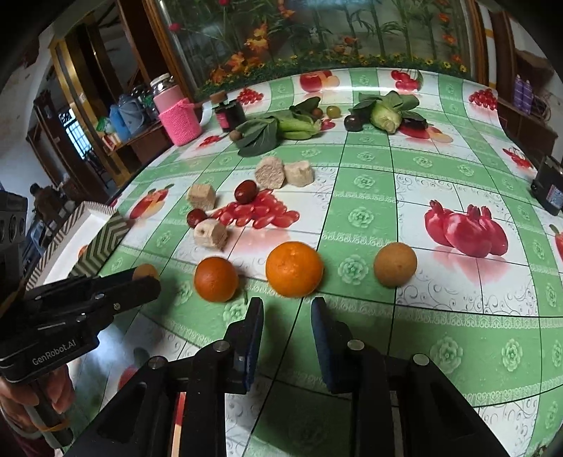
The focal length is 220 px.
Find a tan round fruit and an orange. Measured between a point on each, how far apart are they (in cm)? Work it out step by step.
Tan round fruit: pixel (396, 262), depth ≈ 11.0 cm
Orange: pixel (294, 265), depth ≈ 11.8 cm
Offset in the image plane ≈ 5.7 cm
Depth offset = 11.8 − 11.0 = 0.8 cm
Total distance = √(offset in the image plane² + depth offset²) = √(5.7² + 0.8²) = 5.8 cm
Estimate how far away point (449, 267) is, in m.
0.119
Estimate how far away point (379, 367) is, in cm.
6.3
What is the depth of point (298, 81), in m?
0.386
